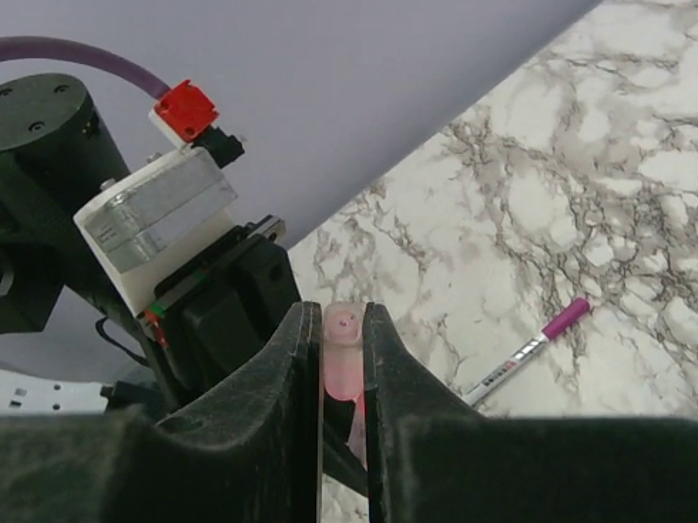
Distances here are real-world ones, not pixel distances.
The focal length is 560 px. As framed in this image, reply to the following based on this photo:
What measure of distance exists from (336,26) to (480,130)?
20.4cm

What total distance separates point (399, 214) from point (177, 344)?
443 mm

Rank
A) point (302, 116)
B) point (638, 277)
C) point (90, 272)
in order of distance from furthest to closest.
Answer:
point (302, 116) > point (638, 277) > point (90, 272)

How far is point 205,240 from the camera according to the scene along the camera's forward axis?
0.790 feet

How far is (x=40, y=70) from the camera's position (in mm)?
570

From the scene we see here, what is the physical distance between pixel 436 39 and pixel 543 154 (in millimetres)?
216

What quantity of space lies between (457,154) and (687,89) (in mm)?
239

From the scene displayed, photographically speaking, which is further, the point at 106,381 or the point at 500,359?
the point at 106,381

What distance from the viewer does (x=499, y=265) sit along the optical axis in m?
0.518

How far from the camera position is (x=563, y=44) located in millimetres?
640

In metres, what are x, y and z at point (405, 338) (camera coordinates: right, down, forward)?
(0.054, 0.074, 0.538)

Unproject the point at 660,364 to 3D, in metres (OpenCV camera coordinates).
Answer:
(0.218, 0.072, 0.384)

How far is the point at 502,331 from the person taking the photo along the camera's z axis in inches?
18.80

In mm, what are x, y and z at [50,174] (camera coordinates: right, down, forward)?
(-126, -37, 238)

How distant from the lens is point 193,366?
0.242m

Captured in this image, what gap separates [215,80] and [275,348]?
1.899ft

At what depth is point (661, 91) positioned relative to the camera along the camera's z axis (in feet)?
1.688

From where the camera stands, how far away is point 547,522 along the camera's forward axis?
3.1 centimetres

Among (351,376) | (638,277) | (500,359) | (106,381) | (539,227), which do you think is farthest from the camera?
(106,381)

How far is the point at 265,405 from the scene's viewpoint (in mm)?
81

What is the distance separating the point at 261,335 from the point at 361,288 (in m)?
0.364

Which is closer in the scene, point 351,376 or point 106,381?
point 351,376

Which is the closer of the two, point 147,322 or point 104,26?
point 147,322
